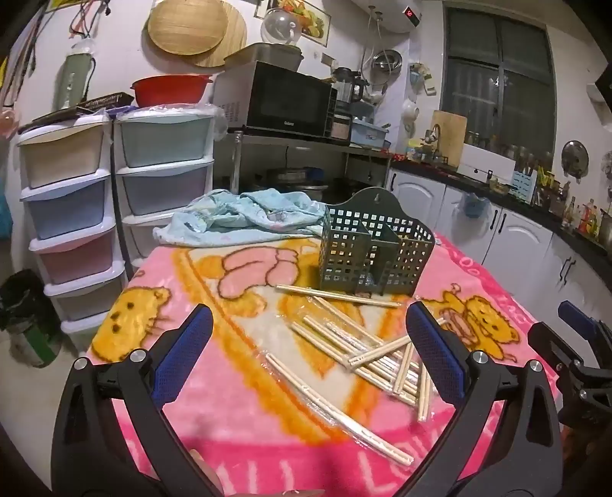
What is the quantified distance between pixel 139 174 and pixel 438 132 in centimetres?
191.8

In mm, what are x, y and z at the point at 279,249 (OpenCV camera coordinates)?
(-52, 10, 476)

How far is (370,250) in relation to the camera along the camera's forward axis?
0.351m

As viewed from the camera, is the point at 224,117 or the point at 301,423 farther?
the point at 224,117

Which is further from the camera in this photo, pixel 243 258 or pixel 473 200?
pixel 473 200

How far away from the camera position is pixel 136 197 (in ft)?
1.964

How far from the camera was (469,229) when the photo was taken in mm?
1239

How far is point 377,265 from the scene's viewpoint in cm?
36.8

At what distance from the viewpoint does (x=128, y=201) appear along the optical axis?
0.593 meters

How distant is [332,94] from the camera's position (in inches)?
35.84

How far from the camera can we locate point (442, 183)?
1.301m

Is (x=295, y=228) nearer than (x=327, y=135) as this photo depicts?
Yes

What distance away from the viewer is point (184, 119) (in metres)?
0.556

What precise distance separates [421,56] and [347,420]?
2.538 meters

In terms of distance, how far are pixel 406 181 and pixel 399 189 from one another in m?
0.077

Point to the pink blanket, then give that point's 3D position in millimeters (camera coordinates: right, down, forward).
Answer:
(237, 382), at (-69, 142, 204)

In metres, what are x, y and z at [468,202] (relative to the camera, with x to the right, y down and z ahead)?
(0.961, -0.247, 1.135)

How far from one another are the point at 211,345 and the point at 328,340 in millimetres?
143

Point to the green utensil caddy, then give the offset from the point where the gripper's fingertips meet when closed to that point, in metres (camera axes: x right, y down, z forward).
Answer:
[373, 249], offset (0.104, -0.027, 0.223)
